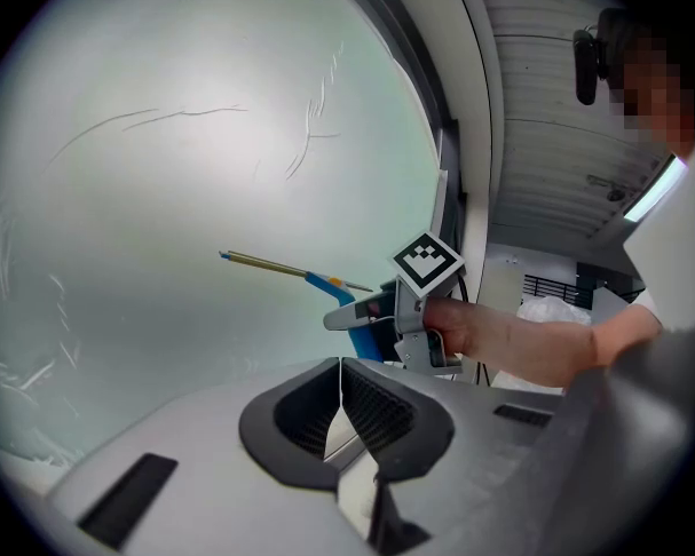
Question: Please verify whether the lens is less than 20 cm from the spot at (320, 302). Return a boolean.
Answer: False

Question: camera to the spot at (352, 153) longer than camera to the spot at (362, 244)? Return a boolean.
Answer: False

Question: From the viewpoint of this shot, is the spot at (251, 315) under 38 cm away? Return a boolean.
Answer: True

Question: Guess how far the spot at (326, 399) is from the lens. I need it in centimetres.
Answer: Approx. 8.8 cm

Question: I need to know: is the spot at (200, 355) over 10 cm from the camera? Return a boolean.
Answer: True

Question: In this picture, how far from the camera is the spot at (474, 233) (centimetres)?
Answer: Approx. 156.5 cm

